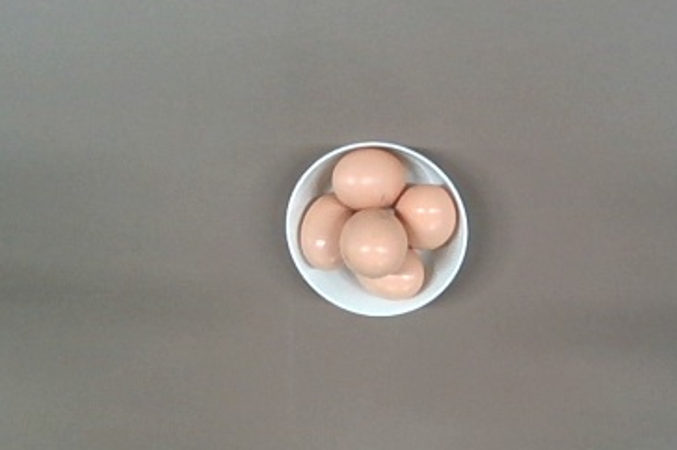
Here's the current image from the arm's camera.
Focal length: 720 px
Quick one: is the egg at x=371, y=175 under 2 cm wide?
Nope
